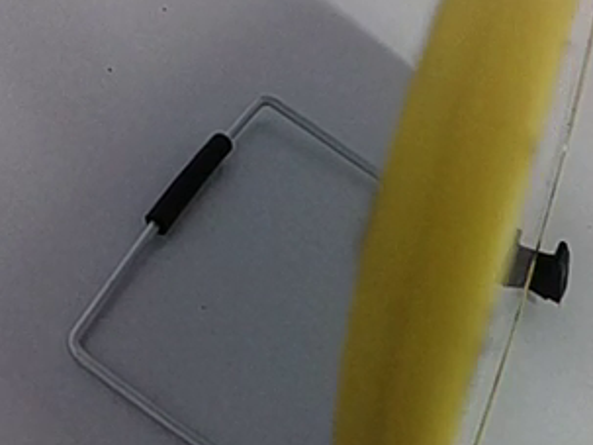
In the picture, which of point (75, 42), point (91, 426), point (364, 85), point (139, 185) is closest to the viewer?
point (91, 426)

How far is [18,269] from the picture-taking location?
0.774 ft

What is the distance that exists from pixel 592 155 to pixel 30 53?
1.096 ft

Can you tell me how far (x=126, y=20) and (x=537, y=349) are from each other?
261 millimetres

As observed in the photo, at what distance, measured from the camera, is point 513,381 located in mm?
279

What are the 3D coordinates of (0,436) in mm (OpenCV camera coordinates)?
(-100, 68, 200)

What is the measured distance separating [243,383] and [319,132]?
0.444 feet

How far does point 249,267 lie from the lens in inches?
10.59

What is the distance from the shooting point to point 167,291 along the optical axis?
0.252 m

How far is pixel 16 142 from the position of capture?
26.7cm

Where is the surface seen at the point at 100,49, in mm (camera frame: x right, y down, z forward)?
(-96, -84, 310)

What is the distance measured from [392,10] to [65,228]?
0.256m

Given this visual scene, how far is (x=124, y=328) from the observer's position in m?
0.237

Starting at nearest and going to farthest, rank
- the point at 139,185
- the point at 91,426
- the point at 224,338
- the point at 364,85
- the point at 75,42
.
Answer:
the point at 91,426, the point at 224,338, the point at 139,185, the point at 75,42, the point at 364,85

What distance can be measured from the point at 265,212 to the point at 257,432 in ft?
0.319

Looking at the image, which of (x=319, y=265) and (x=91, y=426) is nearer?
(x=91, y=426)

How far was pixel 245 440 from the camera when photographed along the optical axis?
8.98 inches

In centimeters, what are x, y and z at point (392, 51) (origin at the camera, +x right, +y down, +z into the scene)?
(5.5, -10.1, 38.3)

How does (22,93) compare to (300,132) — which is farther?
(300,132)

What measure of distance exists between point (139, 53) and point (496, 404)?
234 millimetres

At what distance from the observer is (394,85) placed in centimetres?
36.6

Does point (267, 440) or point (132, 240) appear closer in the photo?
point (267, 440)

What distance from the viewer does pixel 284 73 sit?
1.121 ft
